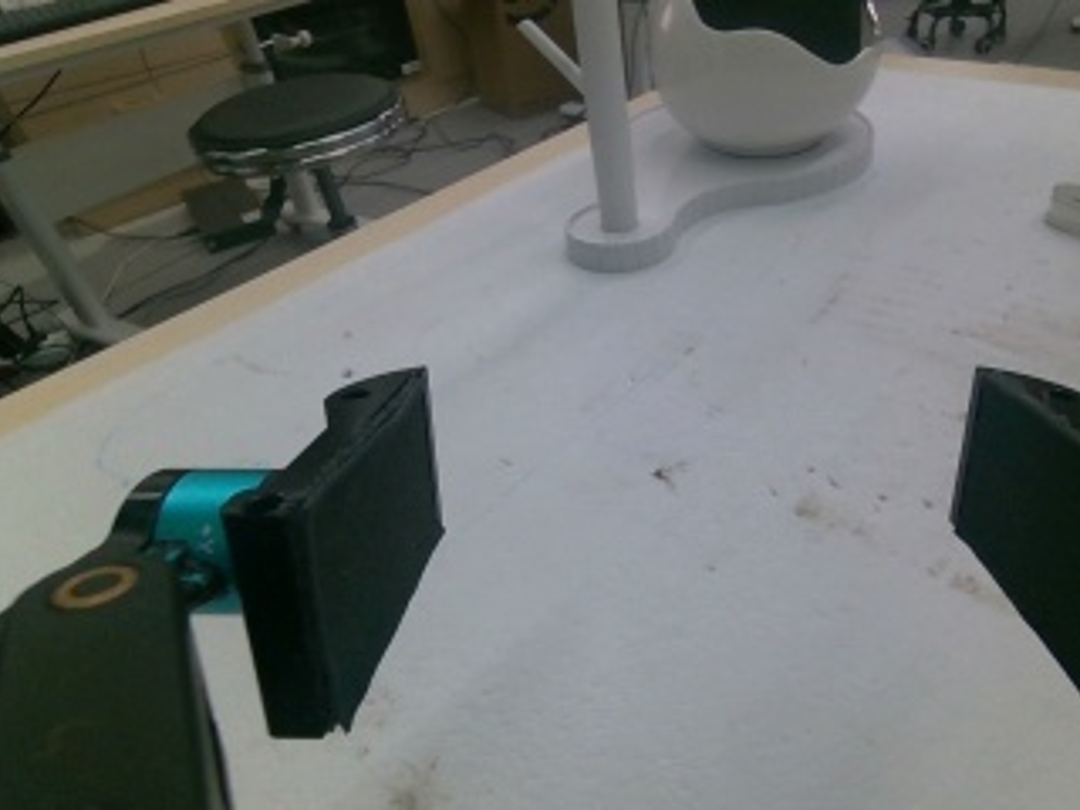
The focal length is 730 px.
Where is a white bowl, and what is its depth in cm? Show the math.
Pixel: (757, 96)
Opposite edges: (657, 75), (869, 83)
Size in the image = √((869 - 657)² + (83 - 75)²) = 212 px
Physical size ≈ 11.9 cm
Distance = focal length · physical size / size in the image = 730 · 11.9 / 212 = 41.0 cm
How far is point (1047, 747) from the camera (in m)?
0.173
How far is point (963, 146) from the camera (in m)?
0.464
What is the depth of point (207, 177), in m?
2.032
